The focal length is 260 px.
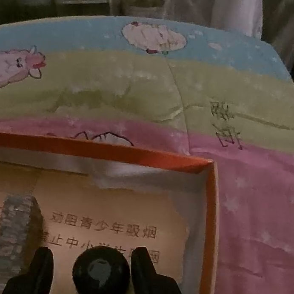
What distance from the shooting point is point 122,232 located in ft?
0.470

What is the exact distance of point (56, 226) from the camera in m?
0.143

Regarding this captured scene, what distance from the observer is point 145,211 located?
0.502 ft

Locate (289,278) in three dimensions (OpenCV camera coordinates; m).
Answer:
(0.096, 0.077, 0.135)

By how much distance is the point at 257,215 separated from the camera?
0.538ft

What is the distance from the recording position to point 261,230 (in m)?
0.156

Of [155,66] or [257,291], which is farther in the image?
[155,66]

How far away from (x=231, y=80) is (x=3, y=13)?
1.817 meters

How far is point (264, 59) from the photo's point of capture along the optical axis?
1.083 ft

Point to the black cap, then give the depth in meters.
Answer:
(101, 277), 0.114 meters

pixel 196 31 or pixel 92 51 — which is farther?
pixel 196 31

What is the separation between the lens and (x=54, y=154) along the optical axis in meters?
0.160

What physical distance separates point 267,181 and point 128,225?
0.368 ft

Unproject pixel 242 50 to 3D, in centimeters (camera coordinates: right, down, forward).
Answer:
(13.8, -13.8, 33.8)

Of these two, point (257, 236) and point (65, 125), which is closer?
point (257, 236)

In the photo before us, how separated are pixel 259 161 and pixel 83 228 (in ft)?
0.470

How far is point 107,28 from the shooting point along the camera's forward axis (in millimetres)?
351

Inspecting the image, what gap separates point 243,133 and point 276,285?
5.00 inches
